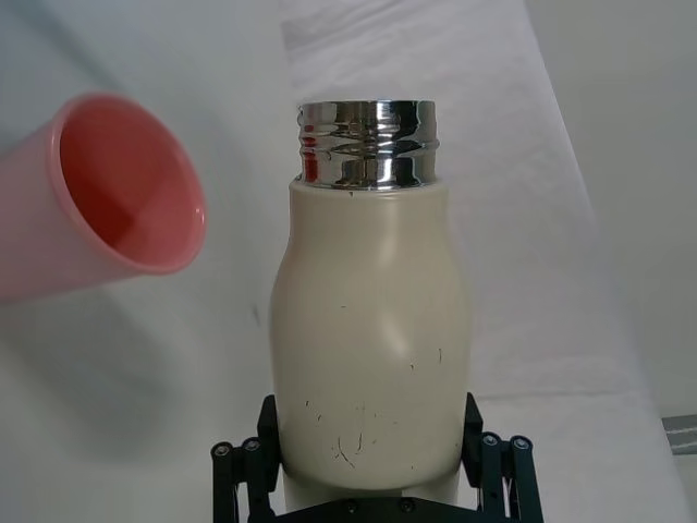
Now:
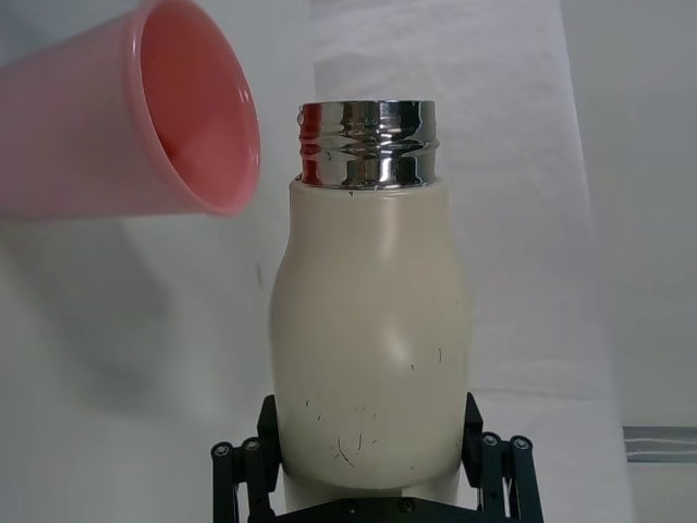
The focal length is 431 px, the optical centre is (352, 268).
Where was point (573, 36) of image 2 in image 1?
[554, 29]
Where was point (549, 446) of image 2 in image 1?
[579, 442]
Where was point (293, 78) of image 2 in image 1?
[275, 121]
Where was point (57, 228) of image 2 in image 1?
[42, 301]
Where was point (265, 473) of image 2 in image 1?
on the gripper
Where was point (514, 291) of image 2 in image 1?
[522, 292]
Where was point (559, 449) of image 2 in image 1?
[593, 448]
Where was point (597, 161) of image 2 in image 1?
[599, 147]
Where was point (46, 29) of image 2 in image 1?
[18, 131]
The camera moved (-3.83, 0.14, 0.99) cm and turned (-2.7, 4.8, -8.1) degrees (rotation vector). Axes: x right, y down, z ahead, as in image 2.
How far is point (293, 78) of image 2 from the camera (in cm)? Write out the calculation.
Match in image 1: (275, 121)
Lens distortion: small
Corrected for the turn = (275, 121) rotated by (2.7, -4.8, 8.1) degrees = (259, 83)
Parallax in x = 259 - 293 = -34 px
Pixels from centre = 259 - 352 = -93 px
Depth = (focal length * move right - pixels from centre * move ahead) / parallax = (431 * (-3.83) - (-93) * 0.99) / (-34) = (-1650.73 - (-92.07)) / (-34) = -1558.66 / (-34) = 45.8 cm
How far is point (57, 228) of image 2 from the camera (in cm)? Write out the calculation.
Match in image 1: (42, 301)
Lens distortion: small
Corrected for the turn = (42, 301) rotated by (2.7, -4.8, 8.1) degrees = (-17, 233)
Parallax in x = -17 - 57 = -74 px
Pixels from centre = -17 - 352 = -369 px
Depth = (focal length * move right - pixels from centre * move ahead) / parallax = (431 * (-3.83) - (-369) * 0.99) / (-74) = (-1650.73 - (-365.31)) / (-74) = -1285.42 / (-74) = 17.4 cm
